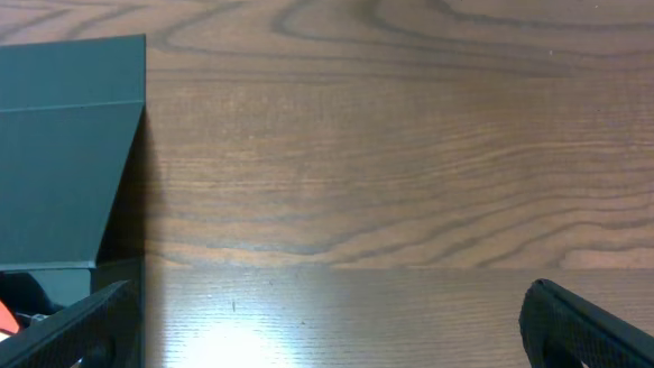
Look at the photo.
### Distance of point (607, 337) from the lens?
The camera is 6.9 cm from point (607, 337).

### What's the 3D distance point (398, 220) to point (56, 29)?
Straight line: 43.7 cm.

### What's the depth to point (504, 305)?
Looks like 36.0 cm.

